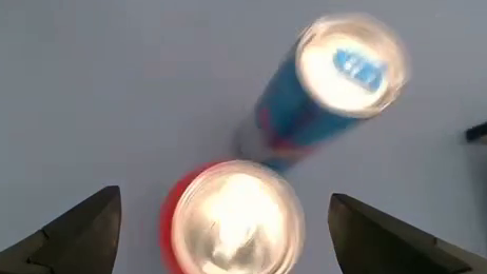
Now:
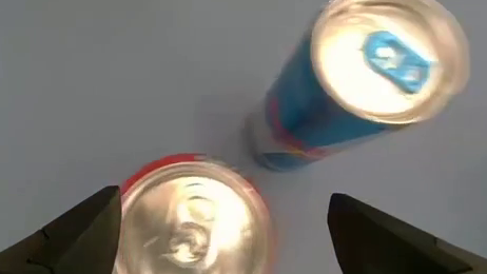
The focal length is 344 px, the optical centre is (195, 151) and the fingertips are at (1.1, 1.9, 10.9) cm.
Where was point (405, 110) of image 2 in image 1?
[370, 106]
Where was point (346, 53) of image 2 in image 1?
[322, 65]
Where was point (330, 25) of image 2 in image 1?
[308, 45]
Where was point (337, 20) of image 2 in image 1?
[313, 41]
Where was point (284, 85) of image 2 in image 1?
[272, 96]
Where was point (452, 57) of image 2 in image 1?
[398, 61]
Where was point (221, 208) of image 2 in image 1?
[257, 198]
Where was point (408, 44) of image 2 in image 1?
[366, 55]
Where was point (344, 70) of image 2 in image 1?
[323, 79]
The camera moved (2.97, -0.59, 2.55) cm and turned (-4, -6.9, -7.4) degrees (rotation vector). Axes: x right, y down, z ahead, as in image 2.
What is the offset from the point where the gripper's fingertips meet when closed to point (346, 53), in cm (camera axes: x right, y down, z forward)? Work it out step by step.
Same point in image 1: (322, 65)
Lens distortion: small
With the camera's turn undone = (322, 65) rotated by (4, 6.9, 7.4) degrees = (387, 55)
Disparity in x = 387 − 346 = 41 px
Pixels from centre = 387 − 195 = 192 px
Depth = (focal length × move right − pixels from centre × move ahead) ÷ disparity = (344 × 2.97 − 192 × 2.55) ÷ 41 = (1021.68 − 489.6) ÷ 41 = 532.08 ÷ 41 = 13.0 cm
Right of the camera = (x − centre x) × depth ÷ focal length = (346 − 195) × 13.0 ÷ 344 = 5.7 cm
Down from the camera = (y − centre y) × depth ÷ focal length = (53 − 151) × 13.0 ÷ 344 = -3.7 cm
Offset = (right, down, depth) − fingertips = (5.7, -3.7, 13.0) − (1.1, 1.9, 10.9) = (4.6, -5.6, 2.1) cm
Would closing now pinch that exact spot? no
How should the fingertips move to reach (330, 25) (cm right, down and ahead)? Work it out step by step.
Same point in image 1: (308, 45)
Lens distortion: small
With the camera's turn undone = (308, 45) rotated by (4, 6.9, 7.4) degrees = (375, 31)
Disparity in x = 375 − 330 = 45 px
Pixels from centre = 375 − 195 = 180 px
Depth = (focal length × move right − pixels from centre × move ahead) ÷ disparity = (344 × 2.97 − 180 × 2.55) ÷ 45 = (1021.68 − 459) ÷ 45 = 562.68 ÷ 45 = 12.5 cm
Right of the camera = (x − centre x) × depth ÷ focal length = (330 − 195) × 12.5 ÷ 344 = 4.9 cm
Down from the camera = (y − centre y) × depth ÷ focal length = (25 − 151) × 12.5 ÷ 344 = -4.6 cm
Offset = (right, down, depth) − fingertips = (4.9, -4.6, 12.5) − (1.1, 1.9, 10.9) = (3.8, -6.5, 1.6) cm
Would closing now pinch that exact spot? no
